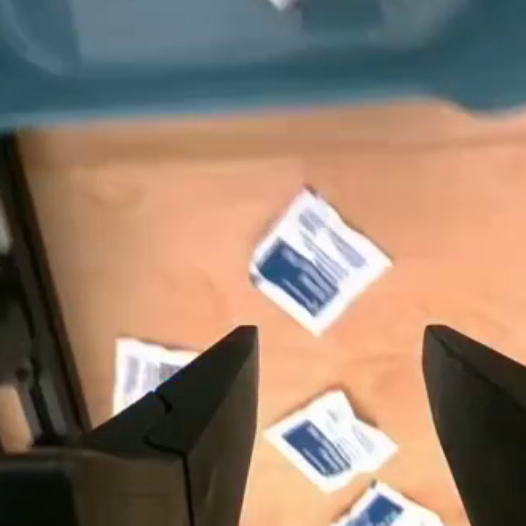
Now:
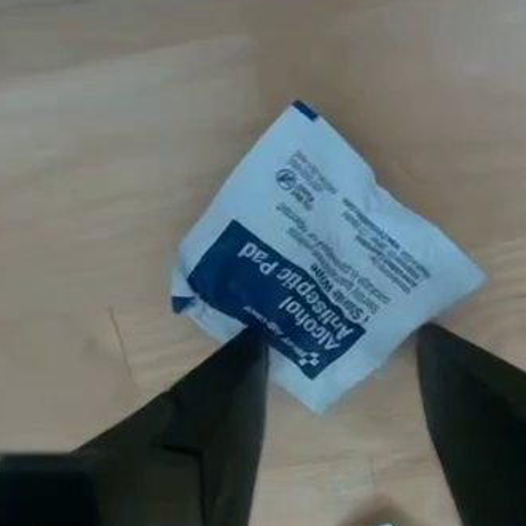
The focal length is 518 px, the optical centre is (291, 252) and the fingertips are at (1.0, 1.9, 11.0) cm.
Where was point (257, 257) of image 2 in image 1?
[289, 255]
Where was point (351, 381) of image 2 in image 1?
[331, 320]
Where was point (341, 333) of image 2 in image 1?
[328, 291]
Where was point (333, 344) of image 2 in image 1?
[324, 297]
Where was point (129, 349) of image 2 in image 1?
[227, 292]
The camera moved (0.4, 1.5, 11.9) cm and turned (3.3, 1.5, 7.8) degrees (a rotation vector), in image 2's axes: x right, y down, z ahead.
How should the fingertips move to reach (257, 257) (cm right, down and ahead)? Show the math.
Same point in image 1: (289, 255)
Lens distortion: small, but the point shifts too little to triangulate reliably
Estimated depth ≈ 9.1 cm
Right of the camera = (x − centre x) × depth / focal length = (257 − 291) × 9.1 / 518 = -0.6 cm
Down from the camera = (y − centre y) × depth / focal length = (257 − 252) × 9.1 / 518 = 0.1 cm
From the fingertips = (right, down, depth) − fingertips = (-0.6, 0.1, 9.1) − (1.0, 1.9, 11.0) = (-1.6, -1.8, -1.9) cm
Between the fingers? no
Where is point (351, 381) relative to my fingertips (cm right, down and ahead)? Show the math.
Same point in image 1: (331, 320)
Lens distortion: small
Corrected for the turn = (331, 320) rotated by (-3.3, -1.5, -7.8) degrees = (329, 345)
Parallax in y = 345 − 381 = -36 px
Pixels from centre = 345 − 252 = 93 px
Depth = (focal length × move down − pixels from centre × move ahead) / parallax = (518 × 1.5 − 93 × 11.9) / (-36) = (777 − 1106.7) / (-36) = -329.7 / (-36) = 9.2 cm
Right of the camera = (x − centre x) × depth / focal length = (351 − 291) × 9.2 / 518 = 1.1 cm
Down from the camera = (y − centre y) × depth / focal length = (381 − 252) × 9.2 / 518 = 2.3 cm
From the fingertips = (right, down, depth) − fingertips = (1.1, 2.3, 9.2) − (1.0, 1.9, 11.0) = (0.1, 0.4, -1.8) cm
Between the fingers? yes
